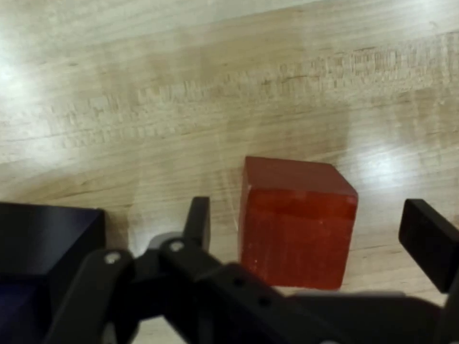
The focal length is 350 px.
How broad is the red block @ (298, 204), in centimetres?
5.1 cm.
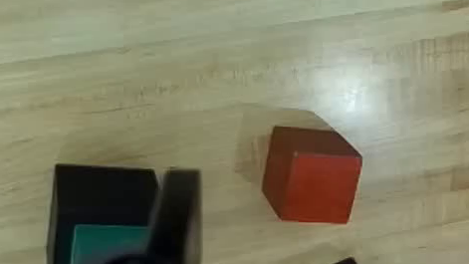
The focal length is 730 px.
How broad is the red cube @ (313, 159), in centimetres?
6.6 cm.
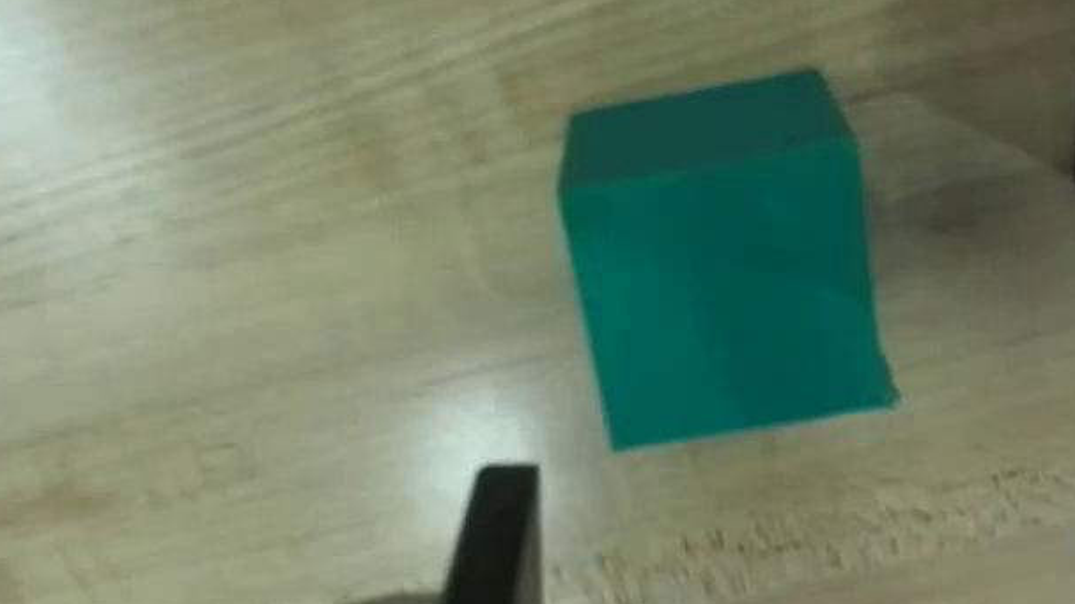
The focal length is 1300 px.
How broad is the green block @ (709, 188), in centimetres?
4.3 cm.
